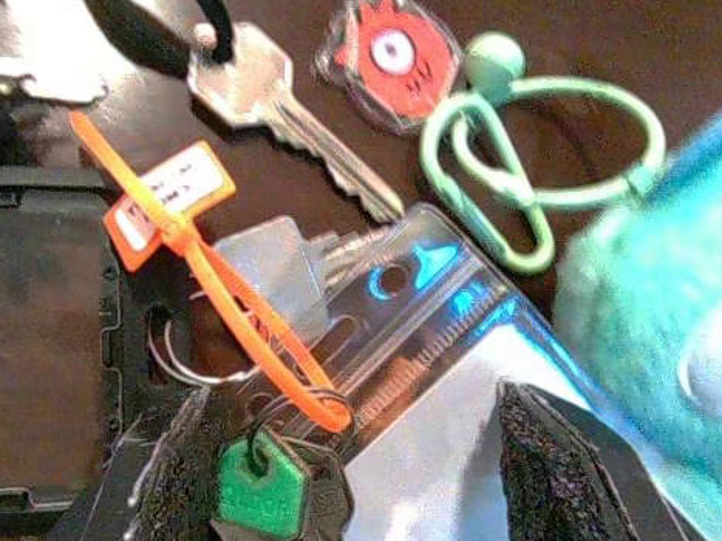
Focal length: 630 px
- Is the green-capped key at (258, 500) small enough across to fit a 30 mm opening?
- yes
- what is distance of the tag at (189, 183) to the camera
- approximately 125 mm
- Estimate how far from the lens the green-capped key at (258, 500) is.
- approximately 109 mm
